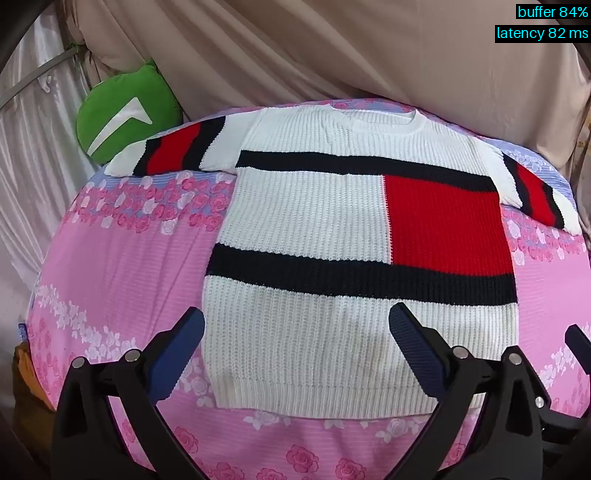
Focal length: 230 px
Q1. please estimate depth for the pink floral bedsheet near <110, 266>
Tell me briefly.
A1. The pink floral bedsheet near <110, 266> sits about 0.284 m away.

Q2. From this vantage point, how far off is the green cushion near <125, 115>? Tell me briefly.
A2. It's 0.399 m away.

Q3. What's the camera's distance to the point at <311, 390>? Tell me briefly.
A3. Estimated at 0.191 m.

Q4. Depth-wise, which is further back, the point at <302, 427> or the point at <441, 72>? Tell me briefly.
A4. The point at <441, 72> is further away.

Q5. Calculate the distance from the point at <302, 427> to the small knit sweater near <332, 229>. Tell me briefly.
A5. The distance is about 0.237 m.

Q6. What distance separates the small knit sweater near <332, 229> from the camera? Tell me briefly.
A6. That's 0.288 m.

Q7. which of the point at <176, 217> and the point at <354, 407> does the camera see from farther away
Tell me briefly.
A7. I'd go with the point at <176, 217>.

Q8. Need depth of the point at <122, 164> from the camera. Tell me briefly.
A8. About 0.403 m from the camera.

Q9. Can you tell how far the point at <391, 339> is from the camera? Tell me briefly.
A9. The camera is 0.212 m from the point at <391, 339>.

